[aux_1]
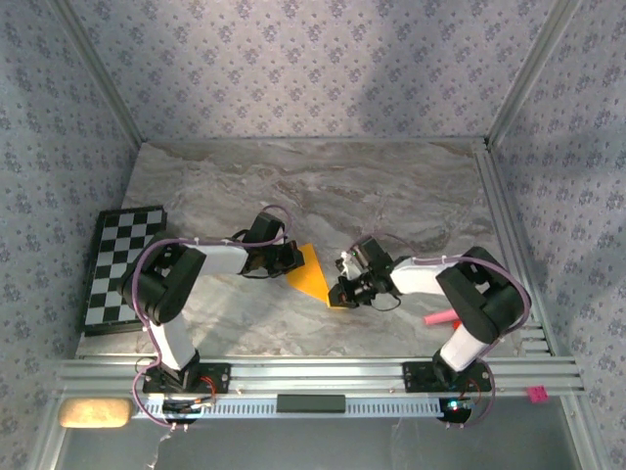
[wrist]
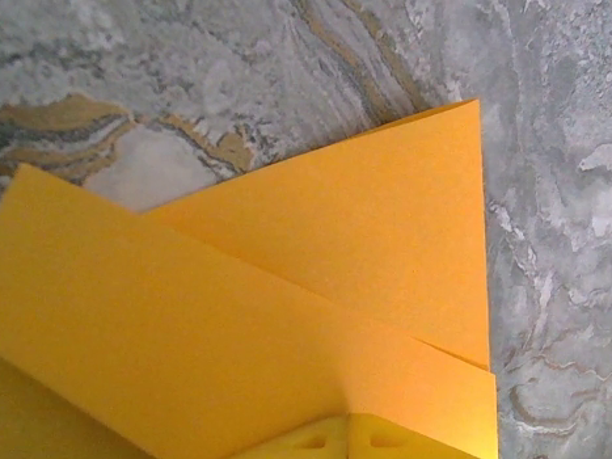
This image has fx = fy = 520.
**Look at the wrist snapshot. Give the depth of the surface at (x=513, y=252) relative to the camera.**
~4.6 inches.

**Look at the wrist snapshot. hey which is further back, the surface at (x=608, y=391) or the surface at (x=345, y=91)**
The surface at (x=608, y=391).

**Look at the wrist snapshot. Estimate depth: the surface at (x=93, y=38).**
~2.2 inches.

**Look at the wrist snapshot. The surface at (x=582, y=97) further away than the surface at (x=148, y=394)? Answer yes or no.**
Yes.

